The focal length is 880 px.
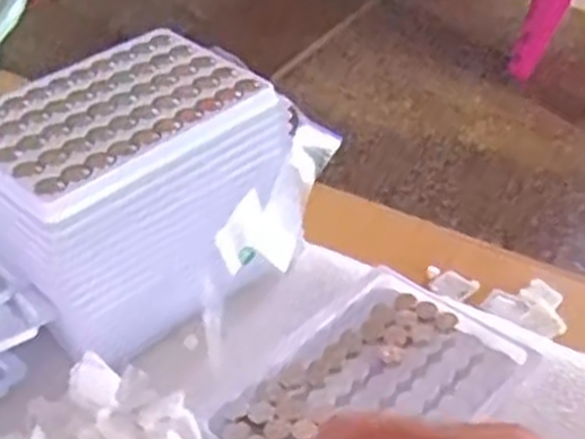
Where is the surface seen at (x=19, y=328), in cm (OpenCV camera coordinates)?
(-11.3, 4.6, 37.5)

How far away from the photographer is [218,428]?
1.213ft

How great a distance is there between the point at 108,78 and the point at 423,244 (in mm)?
186

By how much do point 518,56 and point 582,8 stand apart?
269mm

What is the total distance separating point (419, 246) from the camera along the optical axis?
48.0 centimetres

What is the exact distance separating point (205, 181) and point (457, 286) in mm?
150

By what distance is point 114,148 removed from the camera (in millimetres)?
370

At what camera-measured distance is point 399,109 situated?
6.719 feet

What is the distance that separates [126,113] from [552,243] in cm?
137.8

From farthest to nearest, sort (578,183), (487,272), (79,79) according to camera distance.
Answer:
(578,183) > (487,272) > (79,79)

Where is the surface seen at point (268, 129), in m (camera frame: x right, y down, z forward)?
(-0.011, -0.041, 0.409)

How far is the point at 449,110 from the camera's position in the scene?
1883 mm

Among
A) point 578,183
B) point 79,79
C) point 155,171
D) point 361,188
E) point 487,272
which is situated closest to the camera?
point 155,171

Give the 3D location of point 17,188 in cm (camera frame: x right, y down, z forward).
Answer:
(-10.8, -1.2, 35.7)

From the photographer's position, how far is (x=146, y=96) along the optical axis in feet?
1.315

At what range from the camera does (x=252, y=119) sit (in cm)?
40.3

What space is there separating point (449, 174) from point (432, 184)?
39 millimetres

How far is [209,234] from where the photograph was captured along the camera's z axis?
1.280 feet

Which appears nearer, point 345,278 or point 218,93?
point 218,93

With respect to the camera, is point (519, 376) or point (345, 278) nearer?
point (519, 376)

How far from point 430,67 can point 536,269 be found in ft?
5.633

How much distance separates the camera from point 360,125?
2.324 meters

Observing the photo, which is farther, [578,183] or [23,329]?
[578,183]
